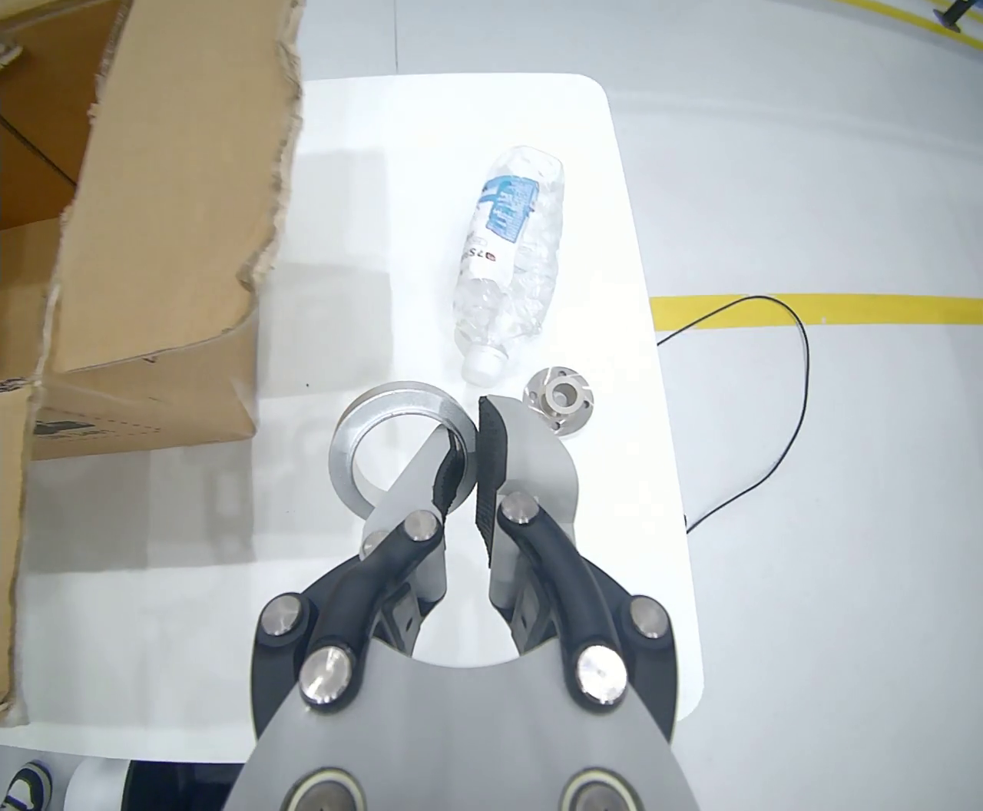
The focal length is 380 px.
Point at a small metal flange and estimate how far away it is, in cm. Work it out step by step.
Location: (561, 395)
Opposite edges: (537, 373), (586, 422)
Apparent size = √((586 − 537)² + (422 − 373)²) = 69 px
Real size ≈ 5.6 cm
Distance from the camera = focal length × real size / apparent size = 380 × 5.6 / 69 = 30.8 cm
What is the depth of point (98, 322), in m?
0.12
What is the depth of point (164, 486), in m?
0.28
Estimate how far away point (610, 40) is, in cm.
122.7
